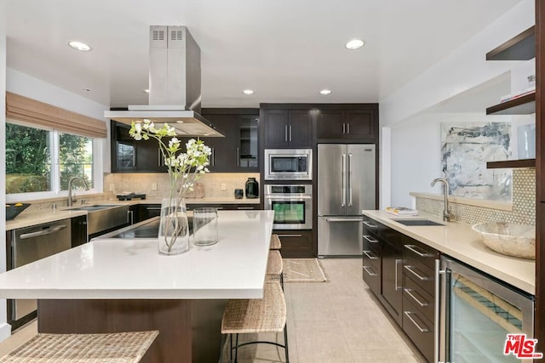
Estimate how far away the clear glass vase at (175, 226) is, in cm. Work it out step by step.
Edge pixels: (173, 198), (173, 255)
True size ≈ 30.5 cm
Apparent size = 255 − 198 = 57 px
Focal length ≈ 280 px
Distance from the camera = focal length × true size ÷ apparent size = 280 × 30.5 ÷ 57 = 149.8 cm
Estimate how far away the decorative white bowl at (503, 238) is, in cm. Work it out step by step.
Edge pixels: (471, 227), (535, 236)
True size ≈ 33.8 cm
Apparent size = √((535 − 471)² + (236 − 227)²) = 65 px
Distance from the camera = focal length × true size ÷ apparent size = 280 × 33.8 ÷ 65 = 145.6 cm
